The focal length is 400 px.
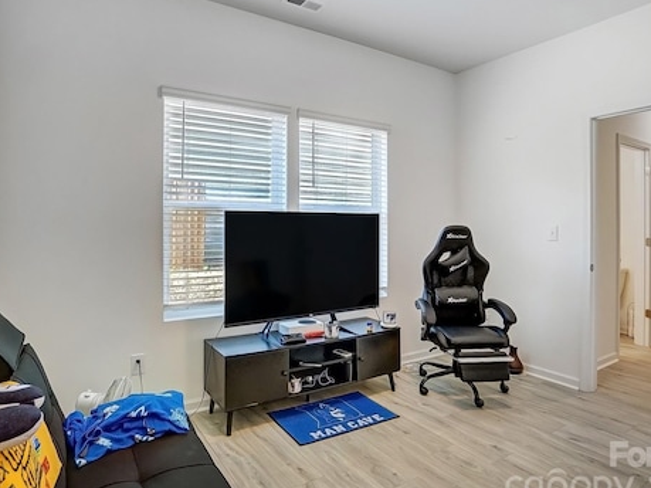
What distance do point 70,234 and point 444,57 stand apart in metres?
3.61

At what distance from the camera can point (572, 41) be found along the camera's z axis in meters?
3.45

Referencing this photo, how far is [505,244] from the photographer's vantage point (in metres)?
4.05

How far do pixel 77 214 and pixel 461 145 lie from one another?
3685 mm

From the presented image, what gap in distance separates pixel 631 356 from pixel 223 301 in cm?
429

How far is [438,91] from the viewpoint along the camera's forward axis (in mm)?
4251

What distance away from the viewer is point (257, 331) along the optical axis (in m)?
3.13

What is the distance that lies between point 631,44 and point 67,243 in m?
4.23

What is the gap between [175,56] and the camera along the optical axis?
268 centimetres

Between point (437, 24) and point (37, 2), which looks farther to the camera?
point (437, 24)

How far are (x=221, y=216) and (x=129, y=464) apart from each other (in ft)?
5.65

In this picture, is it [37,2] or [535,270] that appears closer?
[37,2]

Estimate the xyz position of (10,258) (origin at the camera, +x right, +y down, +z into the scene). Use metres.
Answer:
(-1.81, 0.08, 2.22)

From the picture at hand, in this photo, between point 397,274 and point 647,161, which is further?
point 647,161

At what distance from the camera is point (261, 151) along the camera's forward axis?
3.09m

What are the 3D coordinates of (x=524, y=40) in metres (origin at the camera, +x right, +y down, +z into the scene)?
(1.74, -1.81, 3.59)

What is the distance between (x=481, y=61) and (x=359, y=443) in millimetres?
3668

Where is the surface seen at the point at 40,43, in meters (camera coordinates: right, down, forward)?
(-1.71, -1.20, 2.25)

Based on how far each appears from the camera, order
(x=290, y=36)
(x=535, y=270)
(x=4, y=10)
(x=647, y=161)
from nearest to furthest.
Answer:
(x=4, y=10) < (x=290, y=36) < (x=535, y=270) < (x=647, y=161)

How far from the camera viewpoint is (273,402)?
2.92 metres

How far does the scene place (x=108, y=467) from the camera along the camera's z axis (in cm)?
154

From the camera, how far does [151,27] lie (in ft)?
8.48

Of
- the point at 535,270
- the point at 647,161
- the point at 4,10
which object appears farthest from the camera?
the point at 647,161
